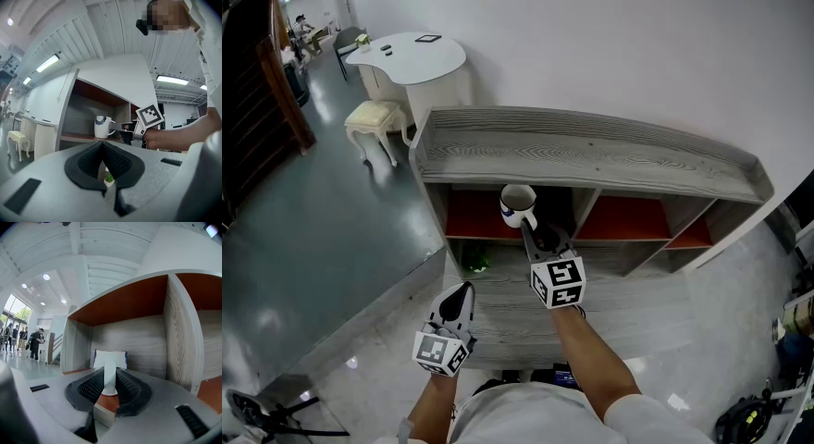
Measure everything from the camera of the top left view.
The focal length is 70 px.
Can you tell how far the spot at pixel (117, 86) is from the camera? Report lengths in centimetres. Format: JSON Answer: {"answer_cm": 108.6}
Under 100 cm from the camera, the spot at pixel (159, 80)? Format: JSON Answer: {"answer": false}
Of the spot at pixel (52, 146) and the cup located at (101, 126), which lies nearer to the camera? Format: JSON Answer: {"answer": "cup located at (101, 126)"}
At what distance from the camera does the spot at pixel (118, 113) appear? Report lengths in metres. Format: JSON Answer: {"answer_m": 0.435}
